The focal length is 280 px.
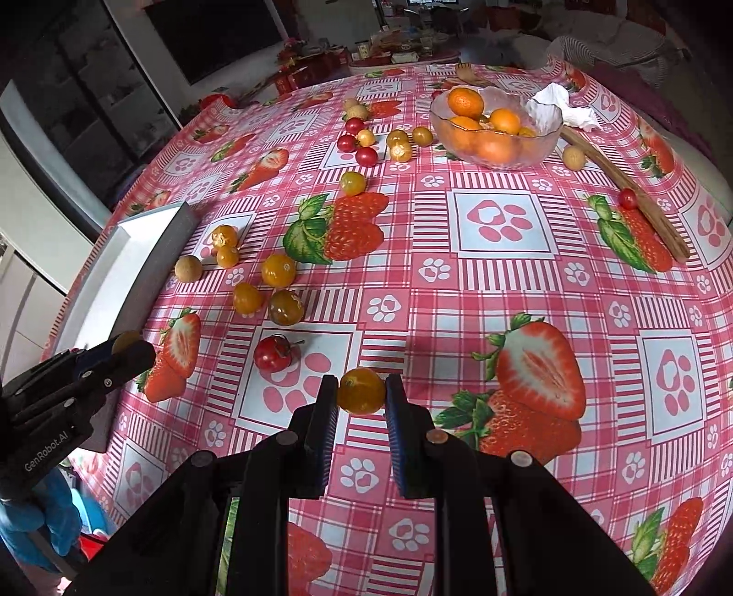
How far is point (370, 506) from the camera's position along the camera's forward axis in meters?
0.114

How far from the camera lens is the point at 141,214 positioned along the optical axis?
0.293 metres

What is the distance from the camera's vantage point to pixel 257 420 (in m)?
0.151

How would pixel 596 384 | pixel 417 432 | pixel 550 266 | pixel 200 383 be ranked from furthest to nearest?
pixel 200 383 → pixel 550 266 → pixel 596 384 → pixel 417 432

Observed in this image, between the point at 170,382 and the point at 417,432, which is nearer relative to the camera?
the point at 417,432

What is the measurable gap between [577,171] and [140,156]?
213.2 centimetres

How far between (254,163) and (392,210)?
23.7 centimetres

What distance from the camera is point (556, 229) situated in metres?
0.159

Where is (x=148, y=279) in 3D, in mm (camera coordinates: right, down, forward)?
(-213, -34, 224)

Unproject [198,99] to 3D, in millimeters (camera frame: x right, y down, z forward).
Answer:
(-1404, -1861, 1614)

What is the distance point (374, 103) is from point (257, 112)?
328 millimetres

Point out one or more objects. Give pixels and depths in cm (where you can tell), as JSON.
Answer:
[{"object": "yellow cherry tomato", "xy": [361, 391], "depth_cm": 10.9}, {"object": "longan", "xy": [188, 268], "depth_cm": 21.1}, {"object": "crumpled tissue", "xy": [562, 103]}, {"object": "dark greenish tomato", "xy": [285, 307], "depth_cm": 16.4}, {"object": "wooden stick", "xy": [628, 184]}, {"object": "red tomato", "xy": [274, 353], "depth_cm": 14.8}]

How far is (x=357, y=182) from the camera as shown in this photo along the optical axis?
21.2 centimetres

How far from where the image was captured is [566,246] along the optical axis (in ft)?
0.496

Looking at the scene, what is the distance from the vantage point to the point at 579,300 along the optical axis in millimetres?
133

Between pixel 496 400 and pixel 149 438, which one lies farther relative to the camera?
pixel 149 438

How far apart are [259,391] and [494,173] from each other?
24.7 centimetres

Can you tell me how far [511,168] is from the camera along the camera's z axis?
188mm
